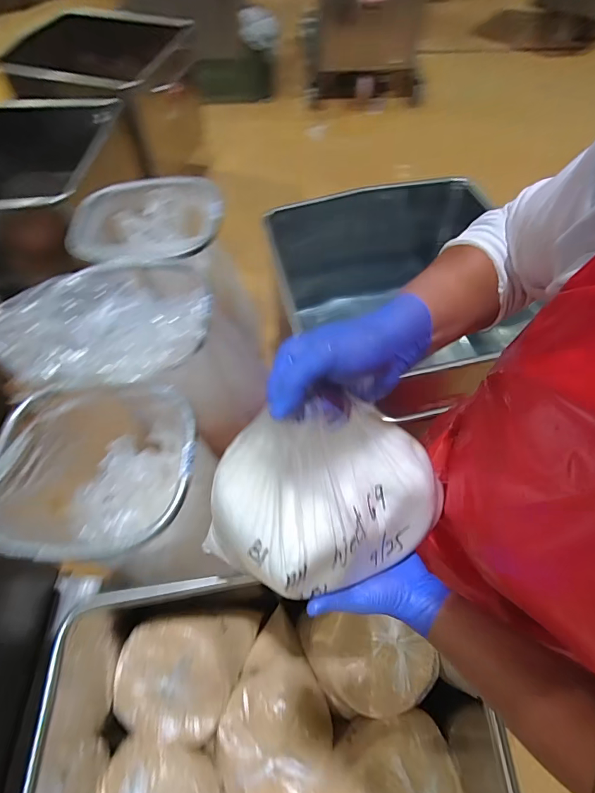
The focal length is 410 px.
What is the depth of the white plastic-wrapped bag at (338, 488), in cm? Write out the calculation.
Endpoints: (210, 500), (442, 500)
Physical size ≈ 22.8 cm
Size in pixels = 442 - 210 = 232 px
Depth = focal length × physical size / size in pixels = 410 × 22.8 / 232 = 40.3 cm
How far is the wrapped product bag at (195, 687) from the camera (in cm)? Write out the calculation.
Endpoints: (119, 722), (260, 617)
Physical size ≈ 36.1 cm
Size in pixels = √((260 - 119)² + (722 - 617)²) = 176 px
Depth = focal length × physical size / size in pixels = 410 × 36.1 / 176 = 84.1 cm
